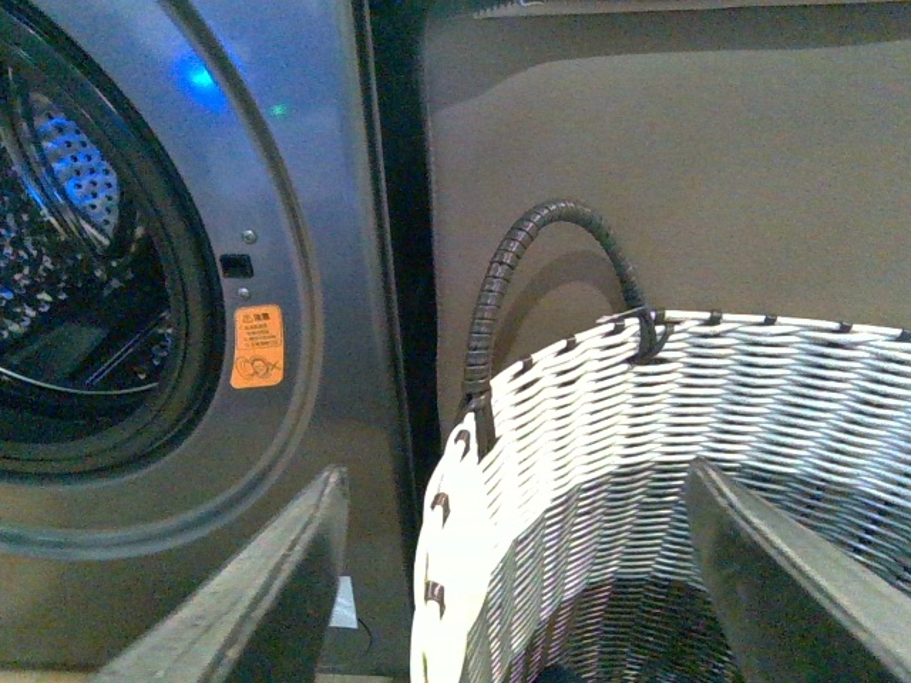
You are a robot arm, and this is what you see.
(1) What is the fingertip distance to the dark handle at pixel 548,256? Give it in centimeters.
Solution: 26.4 cm
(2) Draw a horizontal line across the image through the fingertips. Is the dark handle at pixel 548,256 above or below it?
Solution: above
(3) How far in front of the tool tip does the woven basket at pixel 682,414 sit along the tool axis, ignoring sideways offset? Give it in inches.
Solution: 9.1 in
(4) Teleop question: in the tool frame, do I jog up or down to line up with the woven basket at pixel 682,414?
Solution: down
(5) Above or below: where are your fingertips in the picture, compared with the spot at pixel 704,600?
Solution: above
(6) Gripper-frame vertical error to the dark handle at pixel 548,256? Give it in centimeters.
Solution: 5.6 cm down
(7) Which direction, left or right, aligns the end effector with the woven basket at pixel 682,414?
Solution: right
